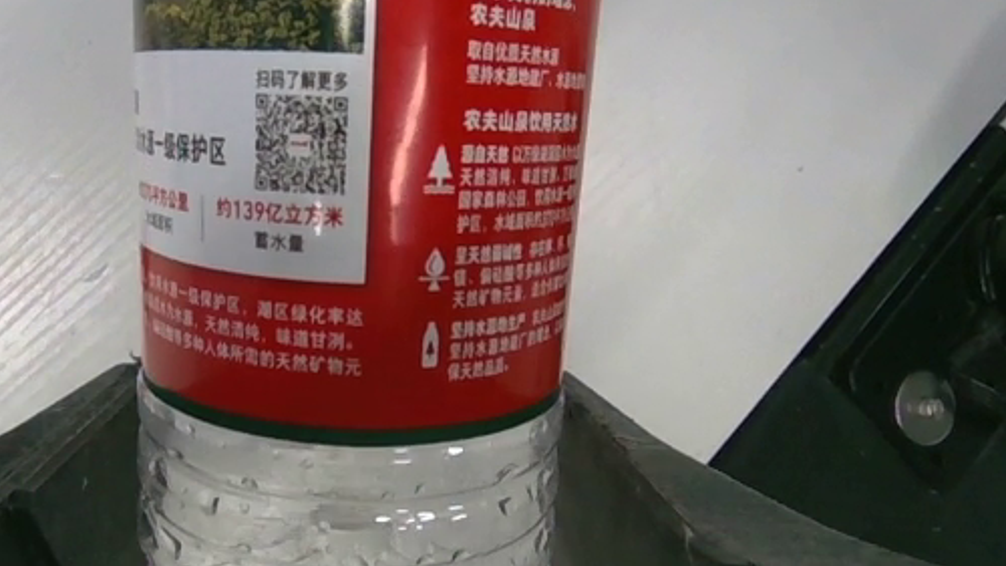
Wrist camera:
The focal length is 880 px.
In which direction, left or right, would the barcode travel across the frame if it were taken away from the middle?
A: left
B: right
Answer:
A
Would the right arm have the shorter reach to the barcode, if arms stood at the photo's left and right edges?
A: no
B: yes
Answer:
A
